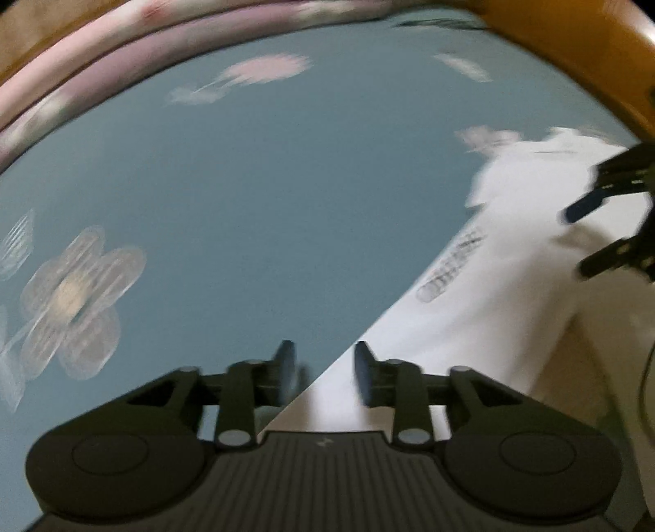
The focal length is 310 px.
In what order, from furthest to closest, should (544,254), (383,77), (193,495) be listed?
(383,77)
(544,254)
(193,495)

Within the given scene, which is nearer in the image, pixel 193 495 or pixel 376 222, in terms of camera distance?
pixel 193 495

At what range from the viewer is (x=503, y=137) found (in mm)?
370

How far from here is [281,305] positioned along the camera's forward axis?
0.822ft

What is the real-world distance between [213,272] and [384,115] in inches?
12.45

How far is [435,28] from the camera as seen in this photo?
69.4 cm

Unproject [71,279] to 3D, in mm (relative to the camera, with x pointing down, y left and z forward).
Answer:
(-2, 284, 267)

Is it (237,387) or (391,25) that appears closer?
(237,387)

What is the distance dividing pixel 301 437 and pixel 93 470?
2.01 inches

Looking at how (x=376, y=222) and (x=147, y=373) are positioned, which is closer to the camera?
(x=147, y=373)

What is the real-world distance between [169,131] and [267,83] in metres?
0.19

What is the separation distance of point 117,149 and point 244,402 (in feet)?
1.60

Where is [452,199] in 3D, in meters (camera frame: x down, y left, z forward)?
(-0.087, -0.144, 0.302)

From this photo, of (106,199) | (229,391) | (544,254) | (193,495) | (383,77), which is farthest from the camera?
(383,77)

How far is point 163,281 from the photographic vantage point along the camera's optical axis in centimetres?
26.4

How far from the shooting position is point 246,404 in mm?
81

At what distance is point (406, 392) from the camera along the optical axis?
0.09 meters

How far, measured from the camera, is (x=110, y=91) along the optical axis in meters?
0.50

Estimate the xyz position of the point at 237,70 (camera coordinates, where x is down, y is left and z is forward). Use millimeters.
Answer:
(-414, 162, 488)

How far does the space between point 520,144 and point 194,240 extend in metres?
0.47

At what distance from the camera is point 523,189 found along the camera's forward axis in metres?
0.31

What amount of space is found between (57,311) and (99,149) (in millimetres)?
303

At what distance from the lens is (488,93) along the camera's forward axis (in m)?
0.45
